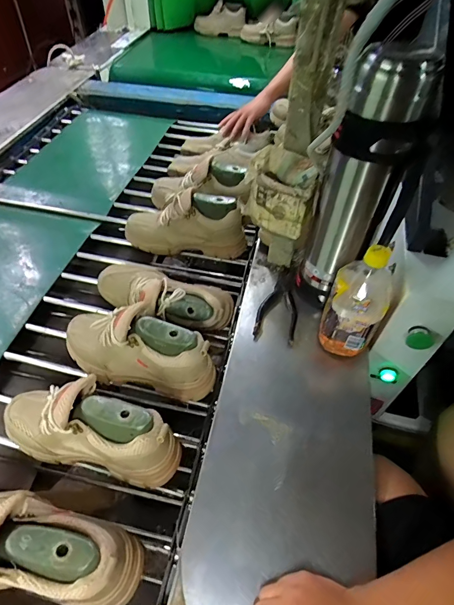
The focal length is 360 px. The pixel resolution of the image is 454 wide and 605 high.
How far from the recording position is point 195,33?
7.726ft

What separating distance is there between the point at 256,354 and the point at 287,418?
0.126 m

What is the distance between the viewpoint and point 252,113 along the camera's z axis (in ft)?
3.737

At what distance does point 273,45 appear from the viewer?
2.137 metres

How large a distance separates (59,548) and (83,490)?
688 mm

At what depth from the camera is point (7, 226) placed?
3.052ft

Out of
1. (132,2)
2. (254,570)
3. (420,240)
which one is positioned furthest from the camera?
(132,2)

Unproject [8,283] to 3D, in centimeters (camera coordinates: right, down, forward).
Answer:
(-49.1, -4.3, 79.3)

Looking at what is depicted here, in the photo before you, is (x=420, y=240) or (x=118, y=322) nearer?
(x=118, y=322)

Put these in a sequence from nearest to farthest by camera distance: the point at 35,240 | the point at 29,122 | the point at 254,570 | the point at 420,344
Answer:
the point at 254,570 → the point at 420,344 → the point at 35,240 → the point at 29,122

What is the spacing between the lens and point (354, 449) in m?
0.534

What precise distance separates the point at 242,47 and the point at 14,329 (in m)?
2.340

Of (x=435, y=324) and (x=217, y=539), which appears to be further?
(x=435, y=324)

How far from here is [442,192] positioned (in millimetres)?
704

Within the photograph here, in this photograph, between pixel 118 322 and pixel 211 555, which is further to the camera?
pixel 118 322

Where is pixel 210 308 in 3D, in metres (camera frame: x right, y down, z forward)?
(-0.030, 0.010, 0.635)

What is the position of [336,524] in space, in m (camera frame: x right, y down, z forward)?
(0.145, 0.294, 0.467)

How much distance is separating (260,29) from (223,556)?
2545 mm

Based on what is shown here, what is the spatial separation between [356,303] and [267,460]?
0.262 metres

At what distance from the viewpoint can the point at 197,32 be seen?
7.690ft

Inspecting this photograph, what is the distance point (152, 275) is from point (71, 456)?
1.166 ft

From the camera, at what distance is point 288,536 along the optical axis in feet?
1.481

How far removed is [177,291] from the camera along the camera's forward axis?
630 millimetres
